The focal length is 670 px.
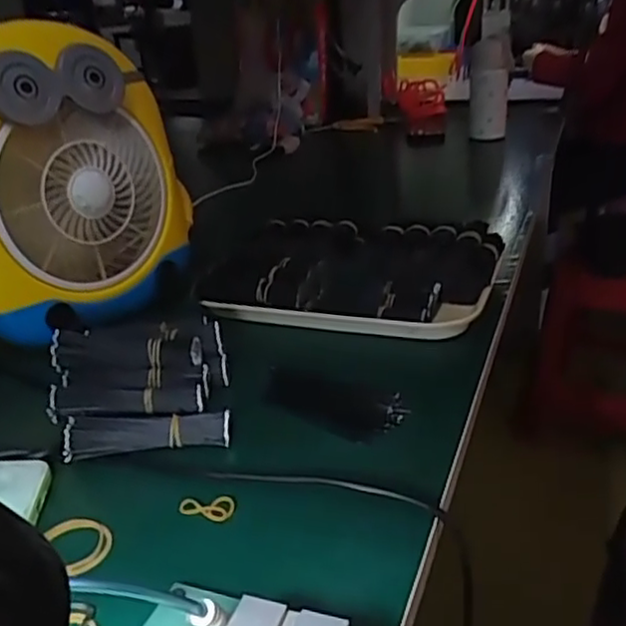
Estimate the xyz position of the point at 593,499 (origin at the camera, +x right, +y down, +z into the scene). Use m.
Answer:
(0.728, 0.485, 1.735)

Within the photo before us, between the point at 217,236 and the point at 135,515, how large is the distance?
1.278 ft

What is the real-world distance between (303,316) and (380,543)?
0.291 metres

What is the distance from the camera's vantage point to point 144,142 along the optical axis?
0.691 metres

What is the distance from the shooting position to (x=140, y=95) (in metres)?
0.671

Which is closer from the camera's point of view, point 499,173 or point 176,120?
point 499,173

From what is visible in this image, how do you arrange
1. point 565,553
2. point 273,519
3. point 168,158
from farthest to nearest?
point 565,553 > point 168,158 > point 273,519

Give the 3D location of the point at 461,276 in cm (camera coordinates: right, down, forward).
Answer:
(14.9, -3.7, 67.4)

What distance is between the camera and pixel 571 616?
5.425ft

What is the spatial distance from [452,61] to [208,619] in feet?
6.967

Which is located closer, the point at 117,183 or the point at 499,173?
the point at 117,183

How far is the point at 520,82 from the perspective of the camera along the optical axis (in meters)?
1.996

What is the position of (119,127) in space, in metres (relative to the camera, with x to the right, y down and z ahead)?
(-0.189, -0.181, 0.653)

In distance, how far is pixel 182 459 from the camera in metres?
0.477

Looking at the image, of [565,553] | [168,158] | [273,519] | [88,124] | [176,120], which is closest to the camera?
[273,519]

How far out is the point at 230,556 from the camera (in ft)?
1.306

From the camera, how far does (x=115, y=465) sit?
475 mm

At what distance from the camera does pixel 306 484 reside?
42.7 cm

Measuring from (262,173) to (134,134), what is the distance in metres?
0.677

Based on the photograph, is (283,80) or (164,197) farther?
(283,80)

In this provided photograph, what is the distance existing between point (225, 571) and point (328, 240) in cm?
42.5

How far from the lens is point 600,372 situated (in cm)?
174.7

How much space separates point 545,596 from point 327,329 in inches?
53.61
